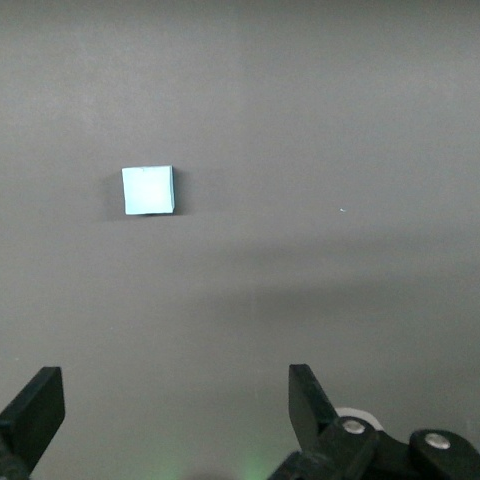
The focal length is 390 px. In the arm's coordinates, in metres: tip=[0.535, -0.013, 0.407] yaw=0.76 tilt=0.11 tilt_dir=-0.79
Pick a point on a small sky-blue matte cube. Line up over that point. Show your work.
Small sky-blue matte cube: at (149, 192)
Spot straight below the gripper: (194, 230)
Offset right in the image ≈ -0.055 m
Offset up in the image ≈ 0.059 m
Image right, in the arm's axes = (cos(yaw), sin(yaw)) = (cos(0.76), sin(0.76)) = (0.725, 0.689)
Image up, in the arm's axes = (-sin(yaw), cos(yaw)) = (-0.689, 0.725)
Move = offset right × image right + offset up × image up = -0.055 × (0.725, 0.689) + 0.059 × (-0.689, 0.725) = (-0.081, 0.005) m
Goal = tip + move = (0.535, -0.013) + (-0.081, 0.005) = (0.454, -0.008) m
Length of the move = √((-0.081)² + 0.005²) = 0.081 m
Already lined up (within 0.02 m)? 0.081 ≥ 0.02, so no
